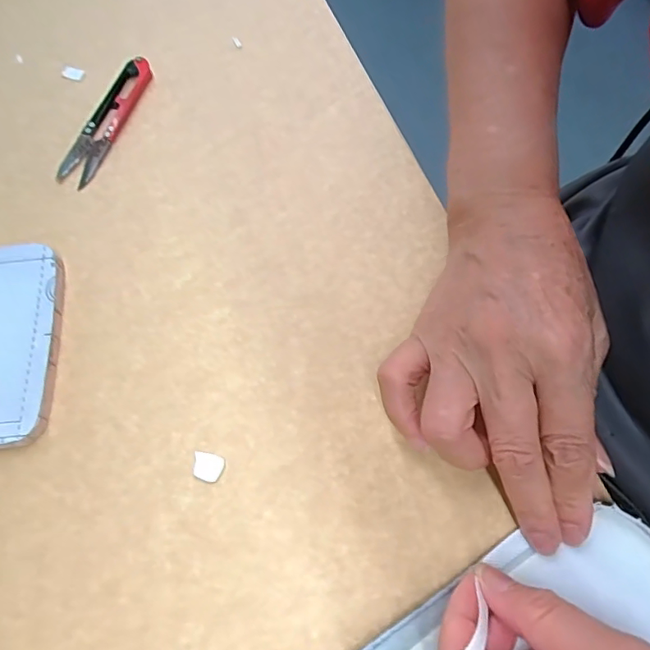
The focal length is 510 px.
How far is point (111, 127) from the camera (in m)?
0.33
